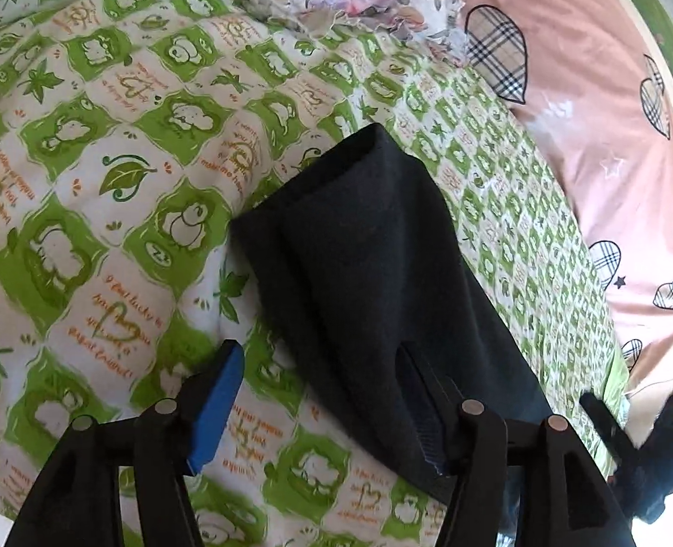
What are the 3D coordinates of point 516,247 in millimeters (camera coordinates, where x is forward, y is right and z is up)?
(355, 236, 33)

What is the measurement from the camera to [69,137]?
0.292ft

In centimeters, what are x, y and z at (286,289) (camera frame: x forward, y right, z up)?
(13.8, -2.2, -0.7)

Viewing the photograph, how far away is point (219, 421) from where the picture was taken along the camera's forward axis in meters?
0.082

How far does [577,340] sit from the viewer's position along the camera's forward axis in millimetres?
484

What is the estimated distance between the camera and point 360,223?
13.9 centimetres

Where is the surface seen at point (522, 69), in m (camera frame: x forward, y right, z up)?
(0.378, 0.333, 0.350)

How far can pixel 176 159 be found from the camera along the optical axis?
125 millimetres

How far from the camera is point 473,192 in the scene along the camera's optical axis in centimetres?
31.7

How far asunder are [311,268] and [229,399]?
2.57 inches

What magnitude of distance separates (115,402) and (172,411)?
0.043 m

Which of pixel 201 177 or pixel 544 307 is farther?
pixel 544 307

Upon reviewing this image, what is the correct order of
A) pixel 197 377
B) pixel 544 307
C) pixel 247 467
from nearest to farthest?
pixel 197 377 < pixel 247 467 < pixel 544 307

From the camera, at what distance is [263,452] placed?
11.9cm

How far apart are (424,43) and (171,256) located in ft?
1.476

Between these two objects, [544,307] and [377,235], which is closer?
[377,235]

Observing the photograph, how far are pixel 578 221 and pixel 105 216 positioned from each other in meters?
0.771

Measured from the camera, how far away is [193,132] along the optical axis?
132mm

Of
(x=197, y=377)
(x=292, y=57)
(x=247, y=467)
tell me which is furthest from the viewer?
(x=292, y=57)

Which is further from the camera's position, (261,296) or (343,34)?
(343,34)

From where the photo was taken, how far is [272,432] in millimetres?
124

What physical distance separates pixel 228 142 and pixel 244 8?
0.159 m

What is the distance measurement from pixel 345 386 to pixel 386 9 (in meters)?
0.409
